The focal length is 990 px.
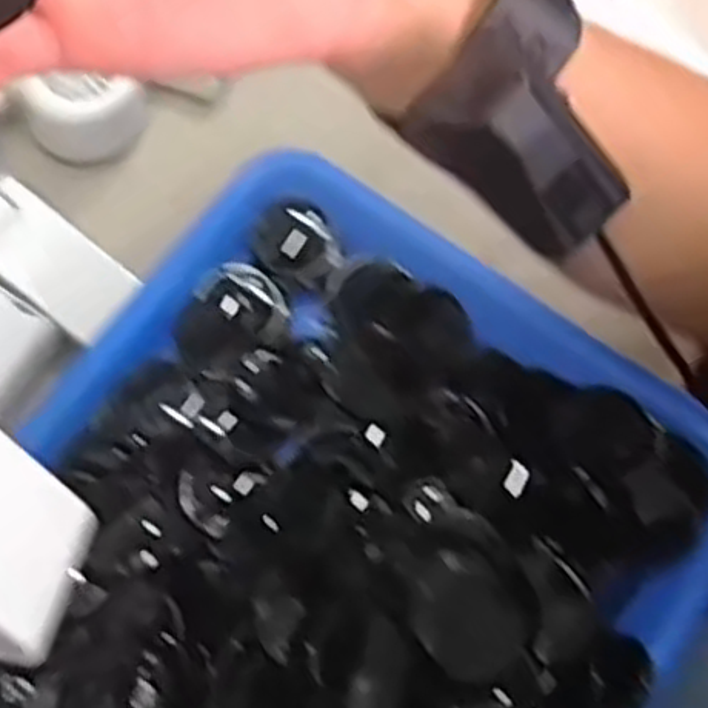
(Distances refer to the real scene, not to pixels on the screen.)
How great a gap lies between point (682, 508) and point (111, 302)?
0.25m

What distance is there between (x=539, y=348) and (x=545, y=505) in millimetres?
68

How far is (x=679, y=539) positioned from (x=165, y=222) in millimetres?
266

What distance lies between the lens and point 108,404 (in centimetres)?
43.9

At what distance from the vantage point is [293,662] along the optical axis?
0.38 meters

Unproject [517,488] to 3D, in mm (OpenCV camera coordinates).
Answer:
(62, 50, 430)

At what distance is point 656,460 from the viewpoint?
0.45 meters

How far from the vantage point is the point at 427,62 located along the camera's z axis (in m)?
0.28

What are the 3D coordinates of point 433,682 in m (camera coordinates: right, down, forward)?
(0.025, 0.114, 0.397)

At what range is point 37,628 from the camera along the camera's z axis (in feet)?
0.83

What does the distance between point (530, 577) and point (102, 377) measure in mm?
191

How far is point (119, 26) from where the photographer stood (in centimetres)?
22.2

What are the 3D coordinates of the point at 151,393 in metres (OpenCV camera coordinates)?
(-0.091, 0.016, 0.444)

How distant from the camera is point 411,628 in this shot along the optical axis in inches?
15.66

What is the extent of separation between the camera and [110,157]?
47.9cm

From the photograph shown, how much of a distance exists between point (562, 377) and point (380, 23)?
230 millimetres

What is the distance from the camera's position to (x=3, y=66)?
0.21 metres
